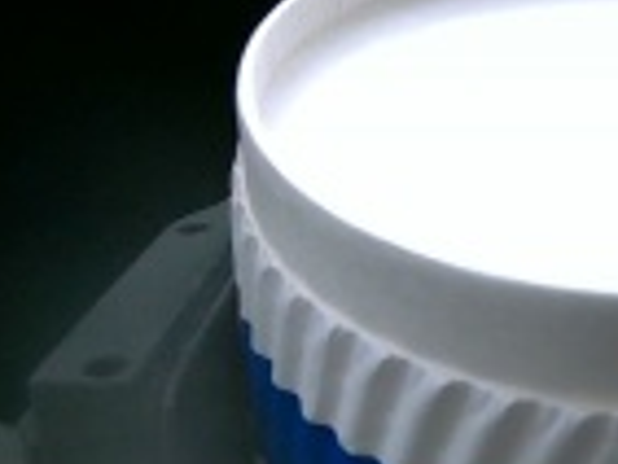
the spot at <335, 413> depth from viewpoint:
6.6 centimeters
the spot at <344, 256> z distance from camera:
6.2 centimeters
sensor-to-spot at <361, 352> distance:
6.2 centimeters
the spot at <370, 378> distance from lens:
6.2 centimeters
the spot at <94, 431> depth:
7.2 centimeters
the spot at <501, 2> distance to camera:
8.8 centimeters
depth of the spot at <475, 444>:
5.9 centimeters
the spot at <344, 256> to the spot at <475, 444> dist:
1.5 centimeters
